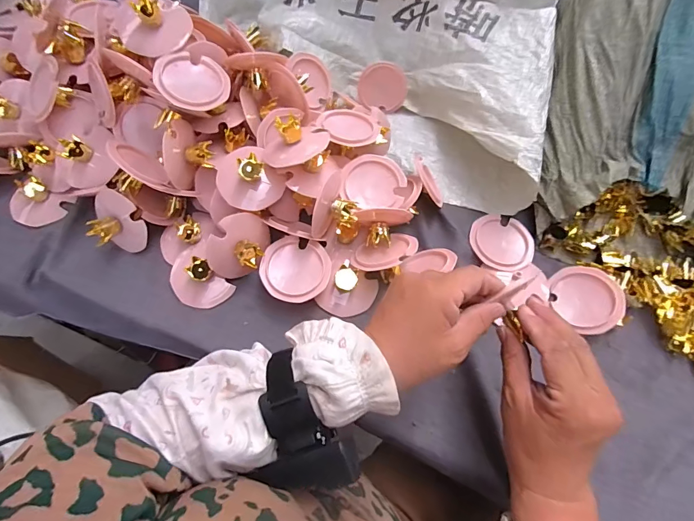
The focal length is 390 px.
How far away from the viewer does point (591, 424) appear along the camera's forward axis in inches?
10.73

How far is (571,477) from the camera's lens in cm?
28.7

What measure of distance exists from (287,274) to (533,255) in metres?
0.303

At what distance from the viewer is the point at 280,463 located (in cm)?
29.9

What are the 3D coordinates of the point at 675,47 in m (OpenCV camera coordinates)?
(0.375, -0.246, 0.464)

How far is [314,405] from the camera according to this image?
281mm

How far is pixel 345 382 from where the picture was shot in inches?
10.78

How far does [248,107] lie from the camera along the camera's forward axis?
1.489 ft

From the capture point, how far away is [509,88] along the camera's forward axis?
494mm

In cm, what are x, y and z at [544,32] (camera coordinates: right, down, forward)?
(25.2, -29.4, 50.7)

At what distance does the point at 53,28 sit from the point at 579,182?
25.52 inches

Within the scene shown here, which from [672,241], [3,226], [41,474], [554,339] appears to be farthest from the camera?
[672,241]

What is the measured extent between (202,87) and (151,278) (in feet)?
0.730

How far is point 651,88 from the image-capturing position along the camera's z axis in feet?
1.593

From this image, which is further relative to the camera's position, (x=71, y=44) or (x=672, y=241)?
(x=672, y=241)

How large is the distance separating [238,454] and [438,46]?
1.826 ft

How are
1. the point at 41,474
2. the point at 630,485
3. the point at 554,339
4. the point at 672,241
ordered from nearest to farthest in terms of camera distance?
the point at 41,474 → the point at 554,339 → the point at 630,485 → the point at 672,241

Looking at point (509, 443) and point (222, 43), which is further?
point (222, 43)

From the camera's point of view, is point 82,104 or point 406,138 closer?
point 82,104

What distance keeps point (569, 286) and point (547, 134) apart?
189 millimetres

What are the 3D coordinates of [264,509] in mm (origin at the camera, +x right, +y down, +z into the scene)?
(-52, 154, 247)

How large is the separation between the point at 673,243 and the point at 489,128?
0.935 ft

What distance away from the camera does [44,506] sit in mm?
200
